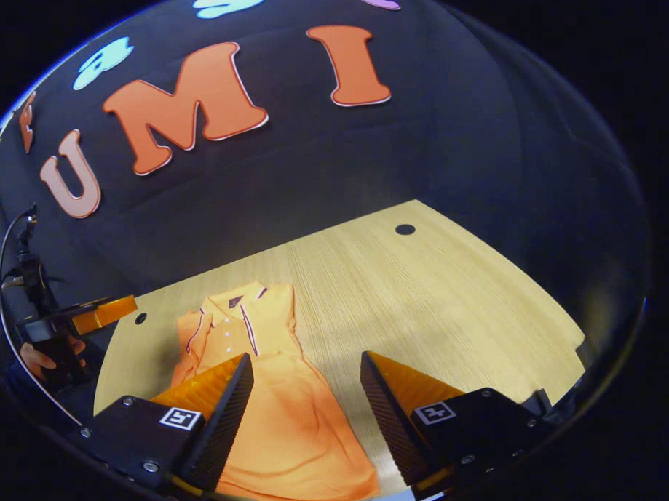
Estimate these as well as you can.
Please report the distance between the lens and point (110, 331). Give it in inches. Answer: Its depth is about 20.8in.
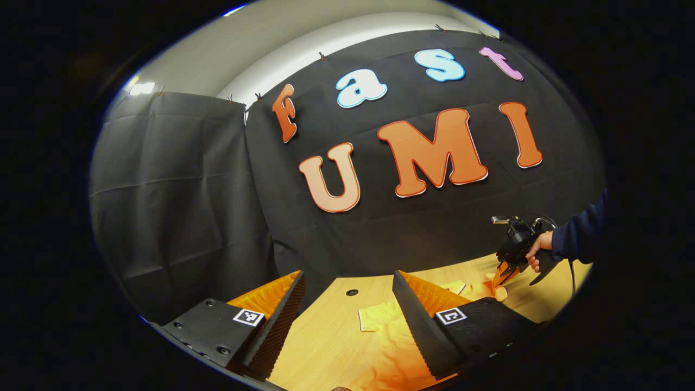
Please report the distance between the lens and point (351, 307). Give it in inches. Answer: Its depth is about 22.1in.
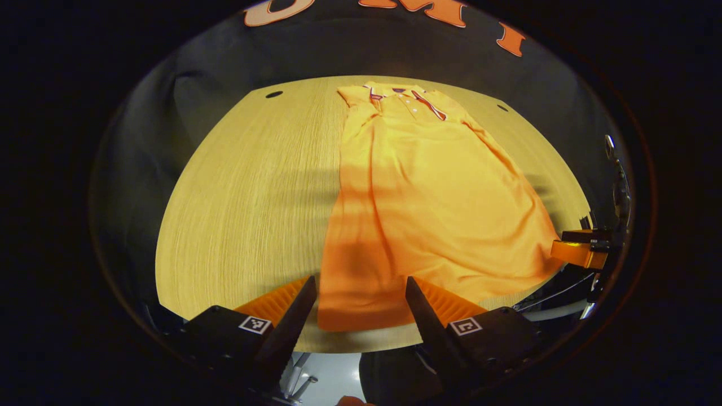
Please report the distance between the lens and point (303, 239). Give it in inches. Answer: Its depth is about 7.2in.
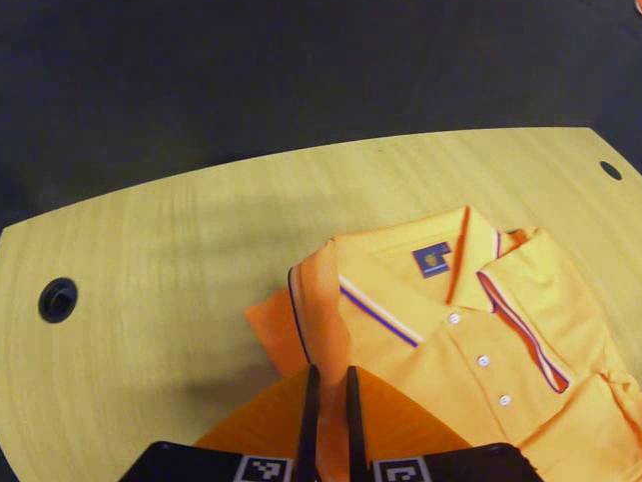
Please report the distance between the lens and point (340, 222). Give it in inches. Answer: Its depth is about 12.9in.
